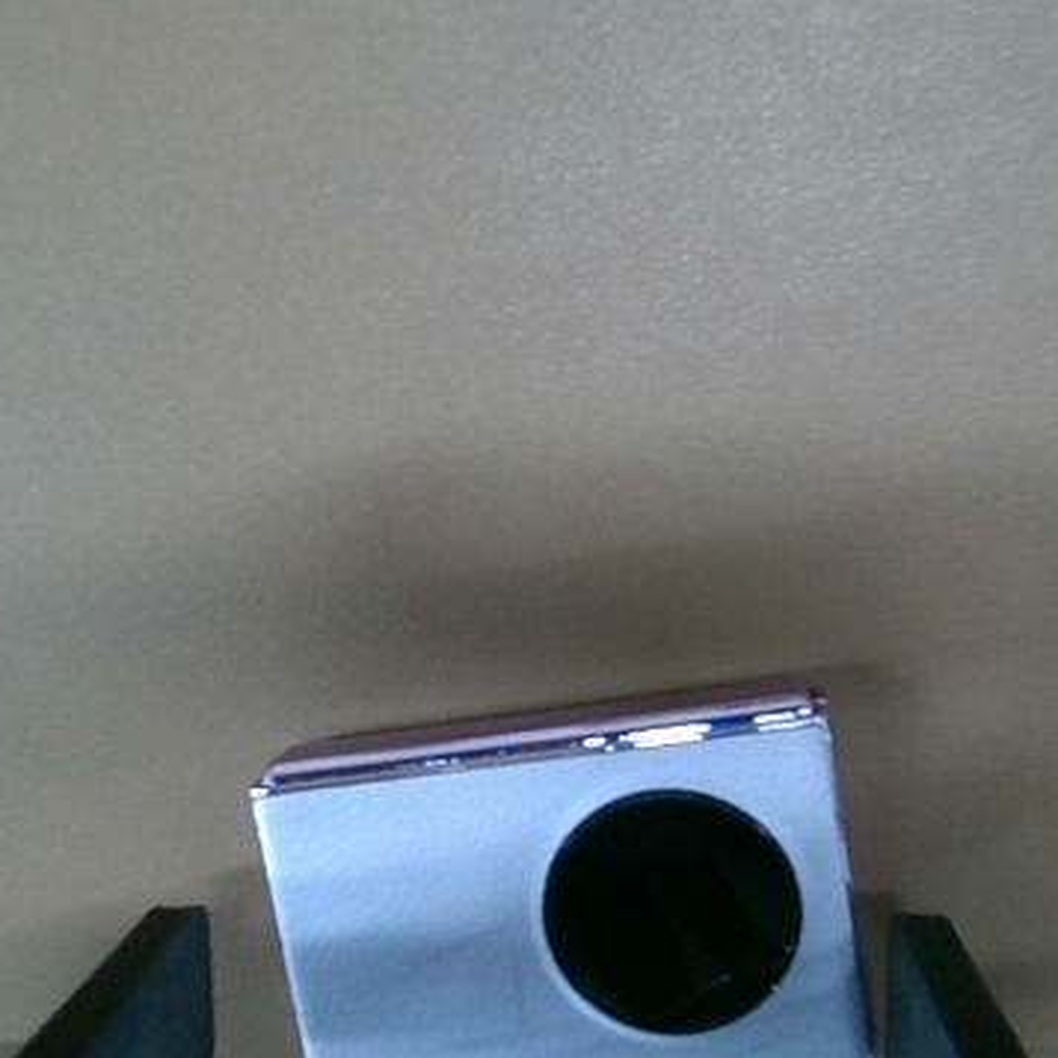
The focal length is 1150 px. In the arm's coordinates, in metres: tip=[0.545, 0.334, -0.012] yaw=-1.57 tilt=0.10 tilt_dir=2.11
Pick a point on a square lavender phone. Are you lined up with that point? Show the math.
Square lavender phone: pixel (573, 949)
Spot straight below the gripper: (553, 939)
Offset right in the picture ~ 0.006 m
Offset up in the picture ~ 0.011 m
Picture right, in the arm's axes = (cos(yaw), sin(yaw)) = (cos(-1.57), sin(-1.57)) = (0.001, -1.000)
Picture up, in the arm's axes = (-sin(yaw), cos(yaw)) = (1.000, 0.001)
Move = offset right * picture right + offset up * picture up = 0.006 * (0.001, -1.000) + 0.011 * (1.000, 0.001) = (0.011, -0.006) m
Target = tip + move = (0.545, 0.334) + (0.011, -0.006) = (0.556, 0.328) m
Length of the move = sqrt(0.011**2 + (-0.006)**2) = 0.013 m
Lined up (within 0.02 m)? 0.013 < 0.02, so yes
